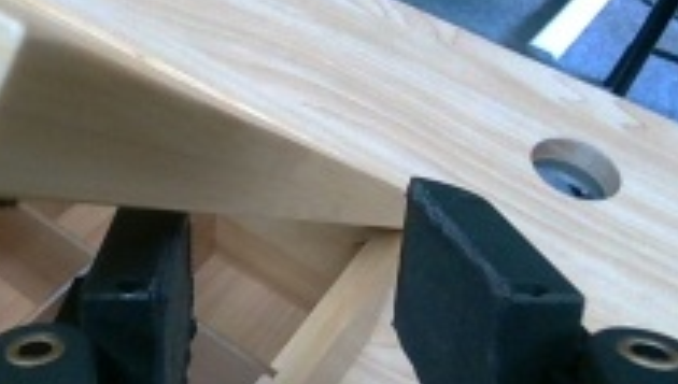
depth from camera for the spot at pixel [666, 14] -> ~112.6 cm
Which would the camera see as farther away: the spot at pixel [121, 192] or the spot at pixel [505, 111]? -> the spot at pixel [505, 111]
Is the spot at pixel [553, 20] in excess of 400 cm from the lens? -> no
